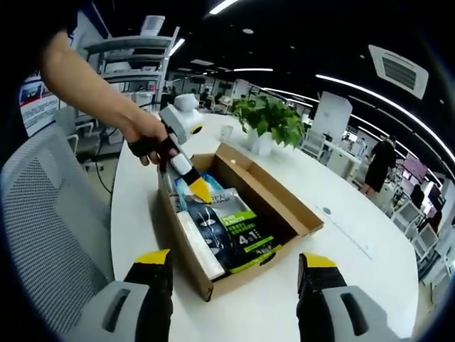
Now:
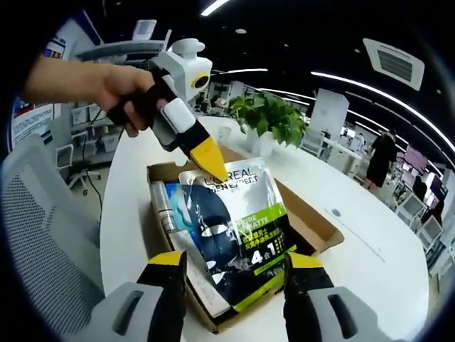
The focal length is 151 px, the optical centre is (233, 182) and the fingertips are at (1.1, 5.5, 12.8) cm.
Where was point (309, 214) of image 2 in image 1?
[296, 205]
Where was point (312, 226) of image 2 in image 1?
[298, 216]
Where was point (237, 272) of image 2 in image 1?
[229, 248]
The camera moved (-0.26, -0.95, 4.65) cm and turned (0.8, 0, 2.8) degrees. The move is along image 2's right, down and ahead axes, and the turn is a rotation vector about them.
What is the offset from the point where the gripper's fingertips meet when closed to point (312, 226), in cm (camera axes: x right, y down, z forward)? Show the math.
Same point in image 1: (298, 216)
Lens distortion: significant, but it mostly cancels in the depth
With the camera's turn undone = (298, 216) rotated by (-0.8, 0, -2.8) degrees = (300, 215)
Shift in x = 300 - 312 = -12 px
Pixels from centre = 300 - 233 = 67 px
Depth = (focal length · move right - pixels from centre · move ahead) / shift = (151 · (-0.26) - 67 · 4.65) / (-12) = (-39.26 - 311.55) / (-12) = -350.81 / (-12) = 29.2 cm
Right of the camera ≈ 17.5 cm
Down from the camera ≈ 9.8 cm
Offset = (right, down, depth) - fingertips = (17.5, 9.8, 29.2) - (1.1, 5.5, 12.8) = (16.4, 4.3, 16.4) cm
Between the fingers? no
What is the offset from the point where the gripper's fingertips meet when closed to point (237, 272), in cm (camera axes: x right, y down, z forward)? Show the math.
Same point in image 1: (229, 248)
Lens distortion: too large to triangulate
Depth by eye ≈ 14.2 cm
Right of the camera ≈ 0.4 cm
Down from the camera ≈ 9.7 cm
Offset = (right, down, depth) - fingertips = (0.4, 9.7, 14.2) - (1.1, 5.5, 12.8) = (-0.7, 4.2, 1.4) cm
Between the fingers? no
